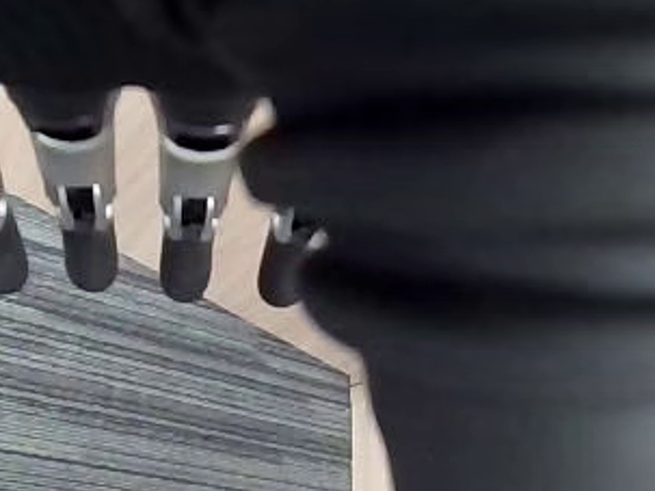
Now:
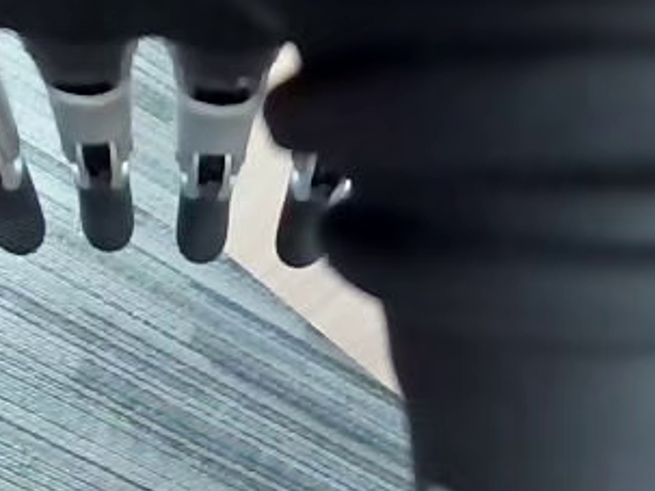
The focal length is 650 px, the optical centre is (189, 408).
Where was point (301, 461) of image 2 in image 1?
[152, 386]
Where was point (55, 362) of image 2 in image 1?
out of view
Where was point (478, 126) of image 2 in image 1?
on the gripper
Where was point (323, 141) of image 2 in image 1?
on the gripper
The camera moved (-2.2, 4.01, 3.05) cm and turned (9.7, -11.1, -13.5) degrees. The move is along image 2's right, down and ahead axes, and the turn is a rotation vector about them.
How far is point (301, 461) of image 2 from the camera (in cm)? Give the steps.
Match in image 1: (152, 386)
Lens distortion: small
Corrected for the turn = (152, 386) rotated by (-9.7, 11.1, 13.5) degrees = (271, 503)
Parallax in y = 503 - 461 = 42 px
Pixels from centre = 503 - 408 = 95 px
Depth = (focal length * move down - pixels from centre * move ahead) / parallax = (650 * 4.01 - 95 * 3.05) / 42 = (2606.5 - 289.75) / 42 = 2316.75 / 42 = 55.2 cm
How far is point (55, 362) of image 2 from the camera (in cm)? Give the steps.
Match in image 1: out of view, so can't triangulate
Estimated depth ≈ 50.8 cm
